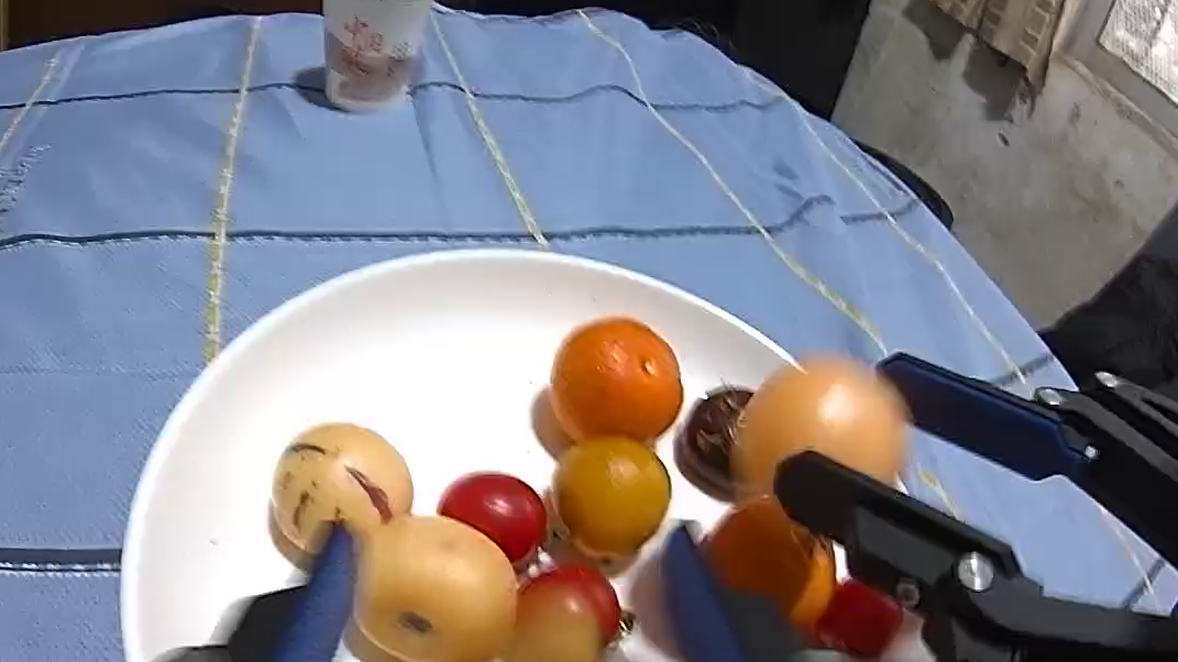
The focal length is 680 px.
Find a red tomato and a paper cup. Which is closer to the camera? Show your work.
Red tomato: at (496, 506), depth ~ 18.6 cm
Paper cup: at (374, 9), depth ~ 34.7 cm
Depths: 18.6 < 34.7
Answer: red tomato
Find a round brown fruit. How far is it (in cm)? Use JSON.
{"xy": [436, 599], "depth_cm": 15.4}
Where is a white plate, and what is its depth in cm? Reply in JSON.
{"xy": [436, 352], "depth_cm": 24.6}
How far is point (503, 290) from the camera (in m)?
0.260
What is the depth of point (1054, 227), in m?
1.083
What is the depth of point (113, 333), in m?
0.240
